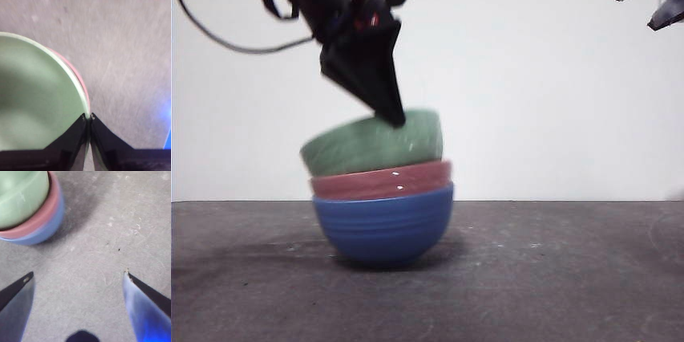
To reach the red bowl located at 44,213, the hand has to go left.
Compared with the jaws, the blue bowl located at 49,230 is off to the left.
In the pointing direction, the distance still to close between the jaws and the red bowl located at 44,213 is 170 millimeters.
